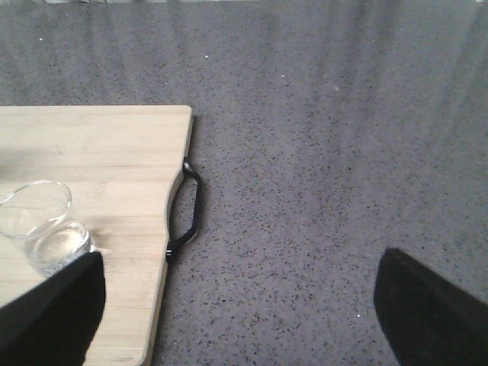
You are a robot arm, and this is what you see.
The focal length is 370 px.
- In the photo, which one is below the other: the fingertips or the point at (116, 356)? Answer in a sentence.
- The point at (116, 356) appears below the fingertips in the photo.
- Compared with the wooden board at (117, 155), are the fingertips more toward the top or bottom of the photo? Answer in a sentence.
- The fingertips are closer to the bottom edge than the wooden board at (117, 155).
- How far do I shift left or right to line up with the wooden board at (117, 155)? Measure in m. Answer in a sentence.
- Measured sideways from the fingers, the position of the wooden board at (117, 155) is 0.127 metres left.
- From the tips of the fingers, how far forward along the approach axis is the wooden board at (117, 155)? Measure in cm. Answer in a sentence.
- Depth-wise, along the approach, the wooden board at (117, 155) lies in front of the fingers by 26.4 centimetres.
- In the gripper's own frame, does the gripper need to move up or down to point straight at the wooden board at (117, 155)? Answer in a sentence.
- In the tool frame, pointing straight at the wooden board at (117, 155) requires the gripper to move down.
